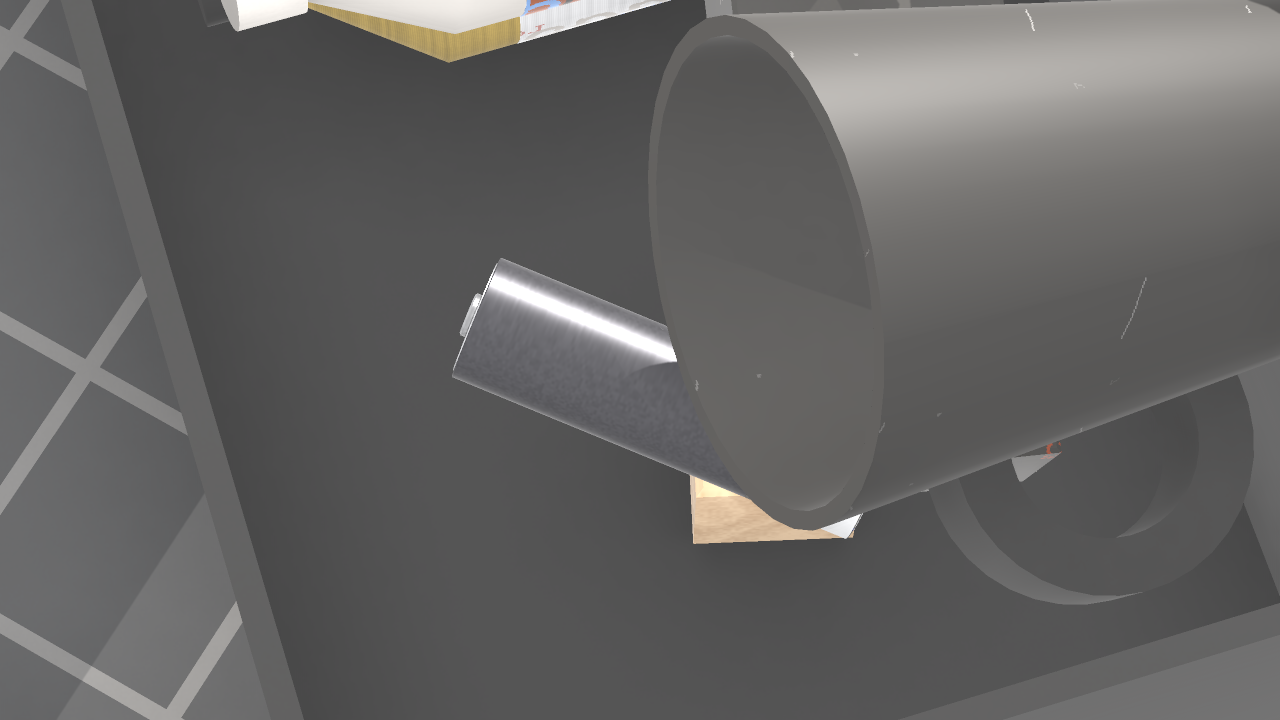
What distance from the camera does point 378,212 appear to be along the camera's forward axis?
816mm

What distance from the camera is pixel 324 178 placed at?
818 millimetres

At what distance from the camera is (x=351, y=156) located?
82.0 centimetres

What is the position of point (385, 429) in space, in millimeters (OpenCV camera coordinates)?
(-51, 14, 799)

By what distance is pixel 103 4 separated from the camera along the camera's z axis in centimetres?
83.2

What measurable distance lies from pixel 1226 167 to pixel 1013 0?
0.24 m

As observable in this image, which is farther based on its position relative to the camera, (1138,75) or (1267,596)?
(1267,596)

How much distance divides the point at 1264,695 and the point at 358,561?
247mm

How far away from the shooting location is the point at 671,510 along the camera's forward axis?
793 millimetres

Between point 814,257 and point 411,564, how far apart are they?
0.18 metres

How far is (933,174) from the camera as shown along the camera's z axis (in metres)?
0.57

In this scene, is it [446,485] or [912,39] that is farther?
[446,485]

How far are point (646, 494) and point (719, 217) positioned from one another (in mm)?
170

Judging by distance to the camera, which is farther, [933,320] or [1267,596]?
[1267,596]

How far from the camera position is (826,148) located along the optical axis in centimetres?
63.4

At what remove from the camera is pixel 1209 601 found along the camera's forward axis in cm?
78.7

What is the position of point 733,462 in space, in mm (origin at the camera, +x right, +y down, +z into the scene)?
(14, 16, 620)
